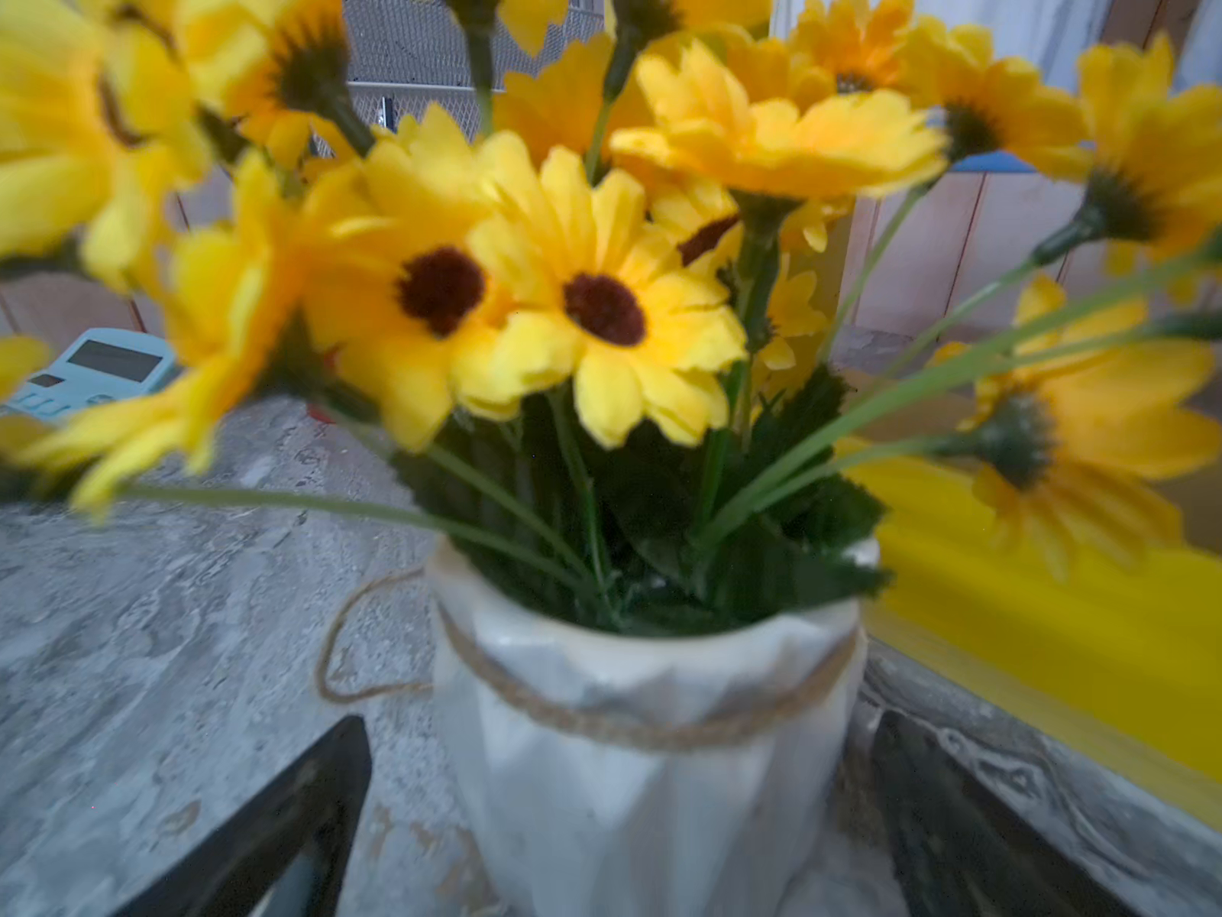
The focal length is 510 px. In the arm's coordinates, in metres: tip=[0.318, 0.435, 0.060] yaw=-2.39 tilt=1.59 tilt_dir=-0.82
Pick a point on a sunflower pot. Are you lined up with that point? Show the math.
Sunflower pot: at (646, 759)
Where the gripper would land if lowered straight down: (627, 744)
Offset right in the picture ≈ 0.003 m
Offset up in the picture ≈ -0.015 m
Picture right, in the arm's axes = (cos(yaw), sin(yaw)) = (cos(-2.39), sin(-2.39)) = (-0.731, -0.683)
Picture up, in the arm's axes = (-sin(yaw), cos(yaw)) = (0.683, -0.731)
Move = offset right × picture right + offset up × picture up = 0.003 × (-0.731, -0.683) + (-0.015) × (0.683, -0.731) = (-0.012, 0.009) m
New position = tip + move = (0.318, 0.435) + (-0.012, 0.009) = (0.306, 0.444) m
Distance to move = √((-0.012)² + 0.009²) = 0.015 m
Lined up (within 0.02 m)? 0.015 < 0.02, so yes
